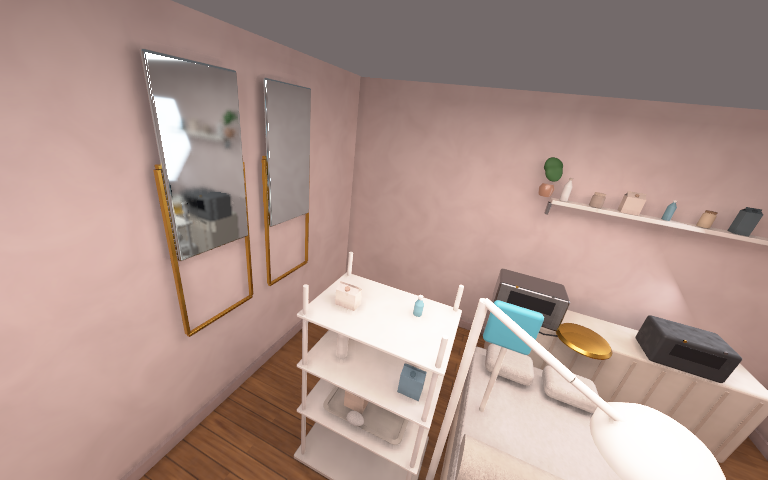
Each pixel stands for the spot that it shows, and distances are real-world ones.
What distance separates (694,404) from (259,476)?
3.51m

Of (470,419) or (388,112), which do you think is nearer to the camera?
(470,419)

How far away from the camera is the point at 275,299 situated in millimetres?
2819

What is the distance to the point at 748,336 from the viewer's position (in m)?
2.66

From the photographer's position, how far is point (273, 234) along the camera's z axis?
8.367 feet

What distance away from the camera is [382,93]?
323.8 centimetres

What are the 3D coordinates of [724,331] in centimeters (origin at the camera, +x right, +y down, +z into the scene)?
(325.9, 87.6, 272.2)

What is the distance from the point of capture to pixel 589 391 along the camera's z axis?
101.0 cm

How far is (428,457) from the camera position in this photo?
2233 mm

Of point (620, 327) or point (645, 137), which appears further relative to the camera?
point (620, 327)

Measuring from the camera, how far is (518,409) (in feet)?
6.67

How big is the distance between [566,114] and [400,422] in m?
2.97

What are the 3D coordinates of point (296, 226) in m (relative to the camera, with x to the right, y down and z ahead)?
(-0.871, -0.134, 2.832)

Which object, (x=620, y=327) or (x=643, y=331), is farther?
(x=620, y=327)

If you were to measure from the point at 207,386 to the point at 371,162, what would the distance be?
2.79m

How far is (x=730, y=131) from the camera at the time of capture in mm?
2289

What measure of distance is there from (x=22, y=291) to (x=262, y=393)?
1840 mm

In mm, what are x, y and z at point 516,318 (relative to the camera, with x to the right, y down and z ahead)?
(769, 456, 1651)

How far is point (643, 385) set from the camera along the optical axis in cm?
249.6

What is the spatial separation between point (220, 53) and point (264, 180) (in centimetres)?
82.3

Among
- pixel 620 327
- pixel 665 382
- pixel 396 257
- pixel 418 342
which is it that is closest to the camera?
pixel 418 342

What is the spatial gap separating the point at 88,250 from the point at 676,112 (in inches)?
163.12

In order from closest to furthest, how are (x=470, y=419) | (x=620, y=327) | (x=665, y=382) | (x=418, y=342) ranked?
(x=418, y=342)
(x=470, y=419)
(x=665, y=382)
(x=620, y=327)
